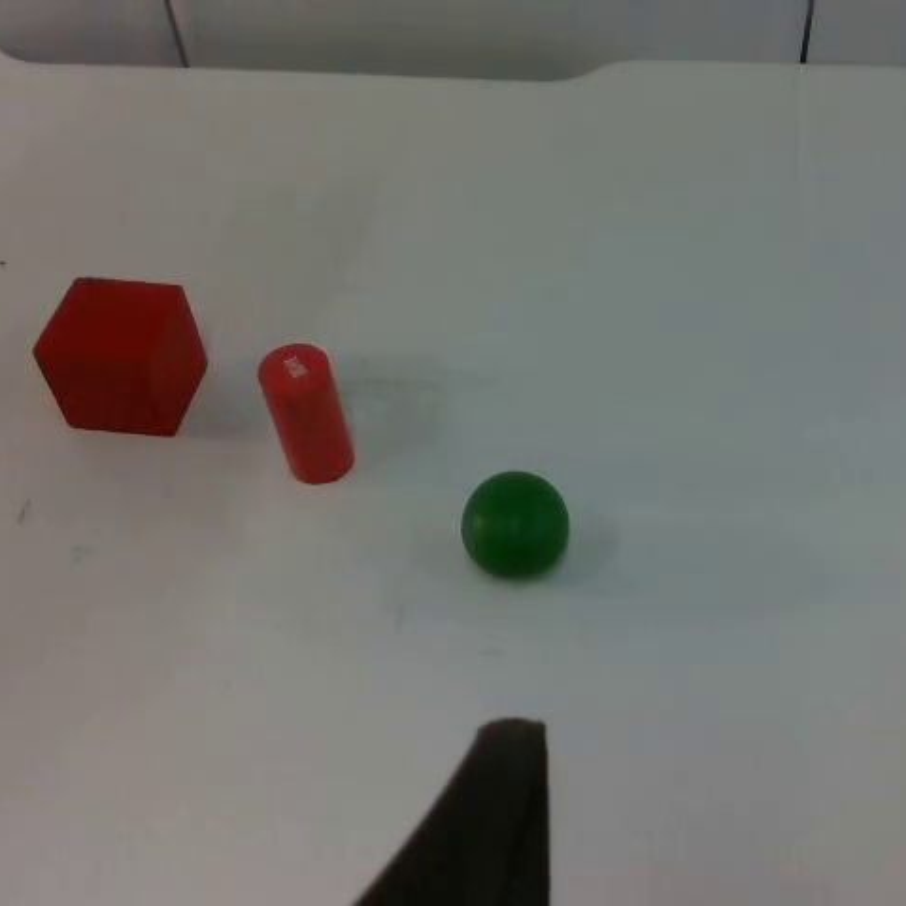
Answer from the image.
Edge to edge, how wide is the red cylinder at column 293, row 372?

0.027 meters

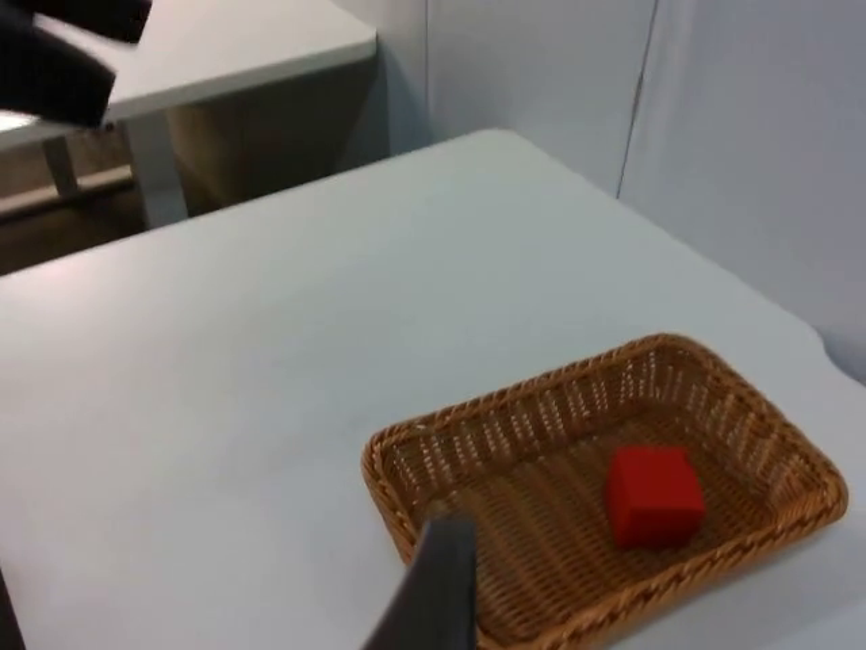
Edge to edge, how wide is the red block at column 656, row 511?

0.065 meters

